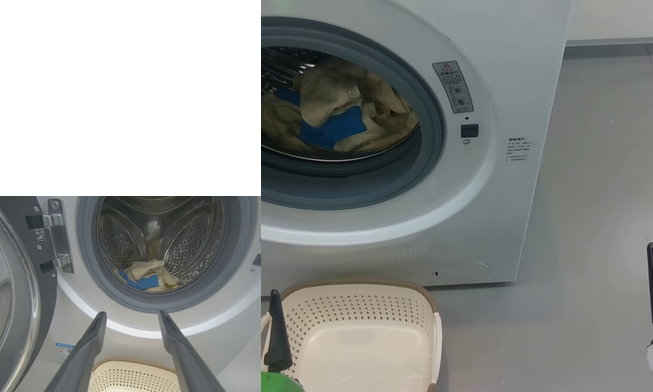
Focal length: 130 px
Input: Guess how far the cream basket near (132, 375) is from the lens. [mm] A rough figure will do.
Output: 402
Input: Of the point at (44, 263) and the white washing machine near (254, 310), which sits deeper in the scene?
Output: white washing machine near (254, 310)
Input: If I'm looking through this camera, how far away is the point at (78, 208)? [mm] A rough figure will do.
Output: 236
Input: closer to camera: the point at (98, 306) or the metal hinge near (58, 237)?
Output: metal hinge near (58, 237)
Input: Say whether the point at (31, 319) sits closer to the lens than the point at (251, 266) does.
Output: Yes.
